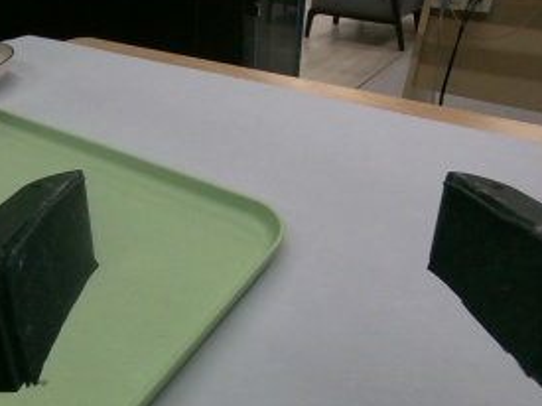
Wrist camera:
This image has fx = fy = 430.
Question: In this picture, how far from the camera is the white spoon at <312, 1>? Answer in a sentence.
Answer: I'd need a view that shows the white spoon, and this one doesn't.

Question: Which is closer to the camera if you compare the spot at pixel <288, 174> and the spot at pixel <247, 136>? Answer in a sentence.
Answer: Of the spot at pixel <288, 174> and the spot at pixel <247, 136>, the camera is closer to the spot at pixel <288, 174>.

